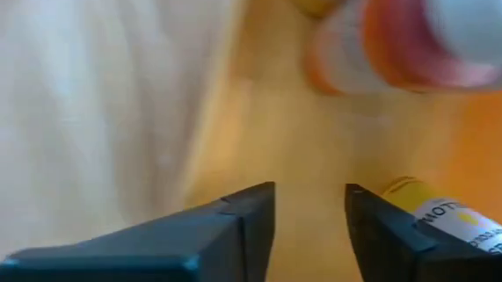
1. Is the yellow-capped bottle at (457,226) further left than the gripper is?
no
